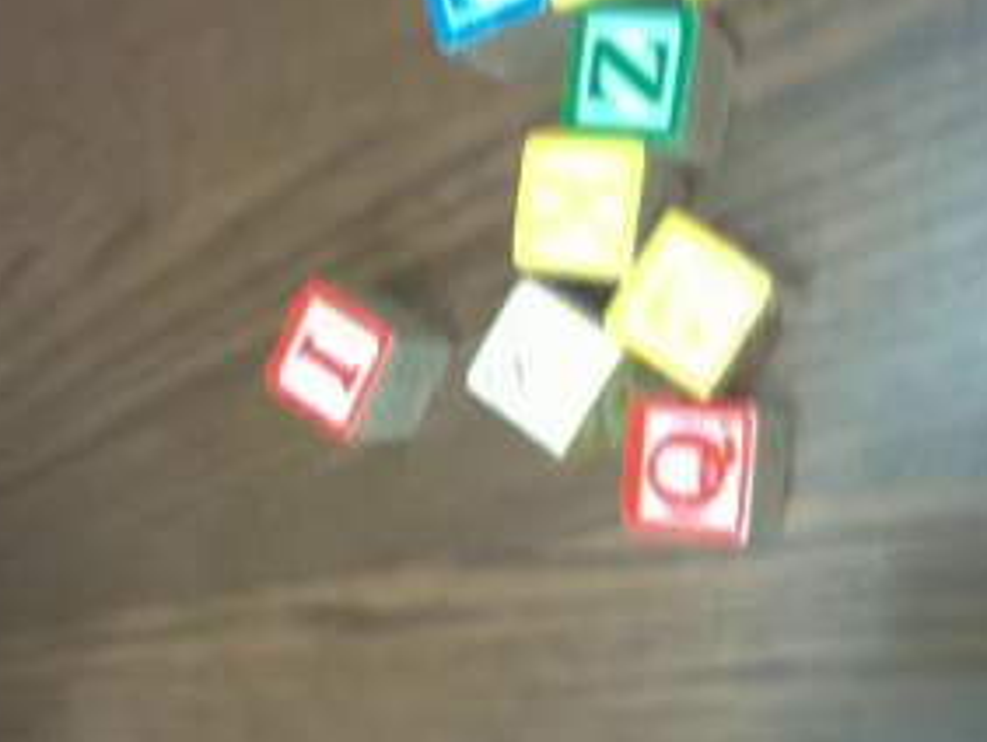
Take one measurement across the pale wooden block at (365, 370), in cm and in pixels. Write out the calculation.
Actual span ≈ 3.9 cm
Edges: (284, 336), (429, 398)
Span in the image = √((429 - 284)² + (398 - 336)²) = 158 px
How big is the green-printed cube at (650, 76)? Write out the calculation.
Actual span ≈ 3.7 cm
Edges: (570, 62), (728, 90)
Span in the image = √((728 - 570)² + (90 - 62)²) = 160 px
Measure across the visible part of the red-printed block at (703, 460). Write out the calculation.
Actual span ≈ 3.0 cm
Edges: (696, 540), (709, 404)
Span in the image = √((709 - 696)² + (540 - 404)²) = 137 px
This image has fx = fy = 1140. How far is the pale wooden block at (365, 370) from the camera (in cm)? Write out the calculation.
Distance from the camera = focal length · actual span / span in the image = 1140 · 3.9 / 158 = 28.1 cm
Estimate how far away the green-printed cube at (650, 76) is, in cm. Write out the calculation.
Distance from the camera = focal length · actual span / span in the image = 1140 · 3.7 / 160 = 26.4 cm
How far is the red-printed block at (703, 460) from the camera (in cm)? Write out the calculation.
Distance from the camera = focal length · actual span / span in the image = 1140 · 3.0 / 137 = 25.0 cm
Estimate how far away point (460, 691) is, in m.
0.31
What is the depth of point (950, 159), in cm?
25.9
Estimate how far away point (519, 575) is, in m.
0.30
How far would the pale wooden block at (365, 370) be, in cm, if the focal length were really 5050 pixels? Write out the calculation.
Distance from the camera = focal length · actual span / span in the image = 5050 · 3.9 / 158 = 124.7 cm
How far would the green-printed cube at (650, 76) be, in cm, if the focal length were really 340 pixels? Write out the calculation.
Distance from the camera = focal length · actual span / span in the image = 340 · 3.7 / 160 = 7.9 cm
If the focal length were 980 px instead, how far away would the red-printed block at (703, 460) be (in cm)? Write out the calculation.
Distance from the camera = focal length · actual span / span in the image = 980 · 3.0 / 137 = 21.5 cm
